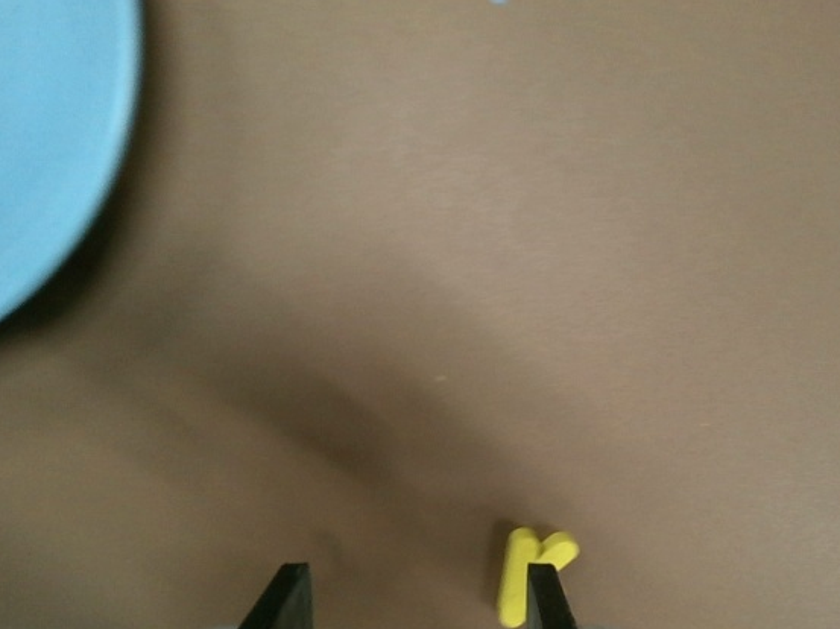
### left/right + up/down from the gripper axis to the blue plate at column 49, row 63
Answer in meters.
Go 0.104 meters left and 0.148 meters up.

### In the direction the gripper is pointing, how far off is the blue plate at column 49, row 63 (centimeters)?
1.4 centimeters in the pointing direction.

